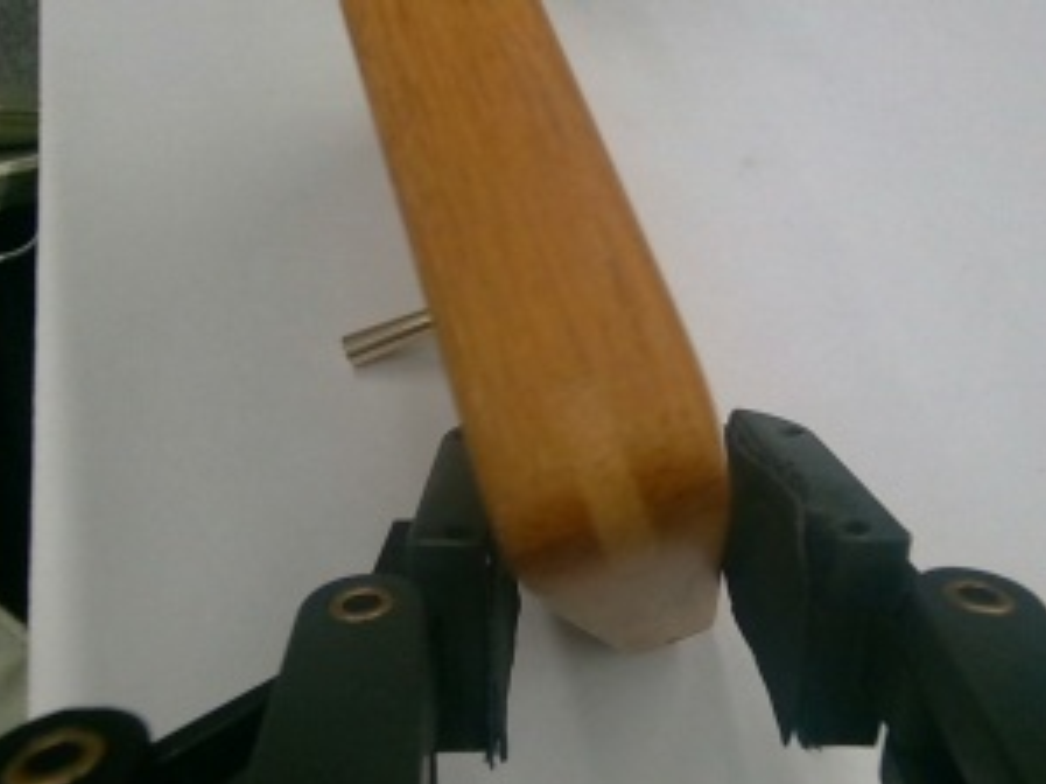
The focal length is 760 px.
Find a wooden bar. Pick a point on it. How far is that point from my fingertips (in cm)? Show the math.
Where the fingertips would meet: at (615, 464), depth ≈ 11.2 cm
Wooden bar: at (540, 295), depth ≈ 7.5 cm
Ahead = object depth - fingertip depth = 7.5 - 11.2 = -3.7 cm
Right of the fingertips ≈ -1.0 cm
Down from the fingertips ≈ -1.9 cm
Total distance = √(ahead² + right² + down²) = √((-3.7)² + (-1.0)² + (-1.9)²) = 4.3 cm
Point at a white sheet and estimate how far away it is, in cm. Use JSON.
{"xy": [1009, 229], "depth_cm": 26.9}
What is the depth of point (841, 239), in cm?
24.7
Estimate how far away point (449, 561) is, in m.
0.073
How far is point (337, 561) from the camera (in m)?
0.165
